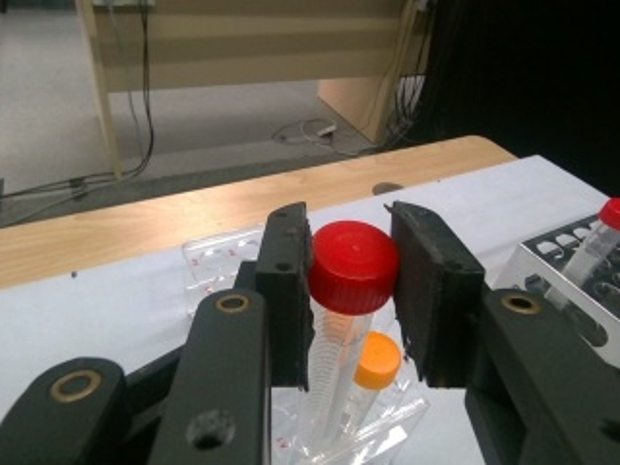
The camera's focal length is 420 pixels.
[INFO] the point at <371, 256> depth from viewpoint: 0.3 ft
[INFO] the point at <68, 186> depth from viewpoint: 4.9 ft
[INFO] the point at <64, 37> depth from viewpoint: 8.7 ft
